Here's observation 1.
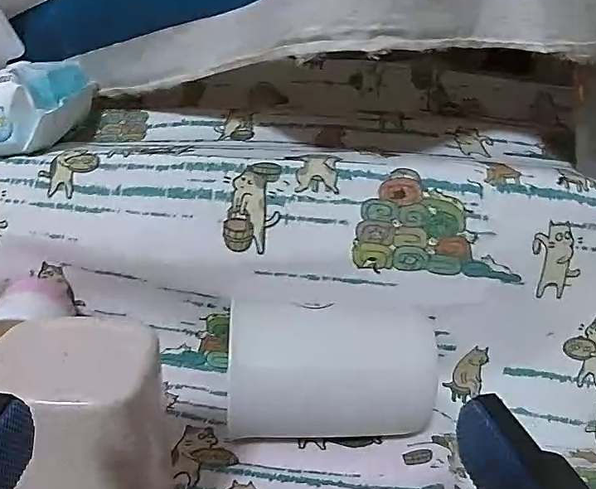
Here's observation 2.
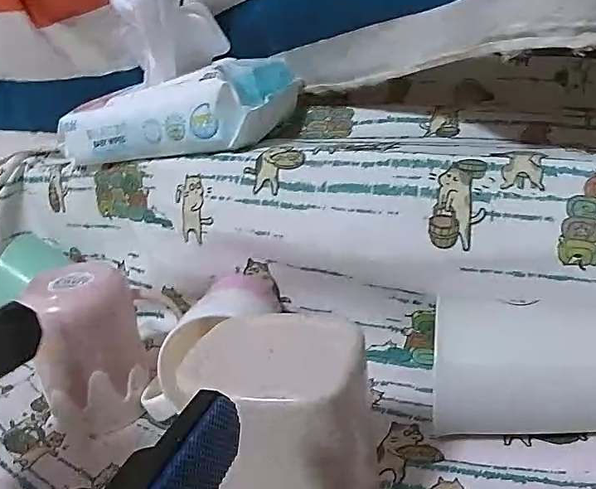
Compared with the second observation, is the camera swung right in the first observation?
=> yes
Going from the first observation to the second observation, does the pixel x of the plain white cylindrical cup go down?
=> no
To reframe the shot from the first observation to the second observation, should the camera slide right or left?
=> left
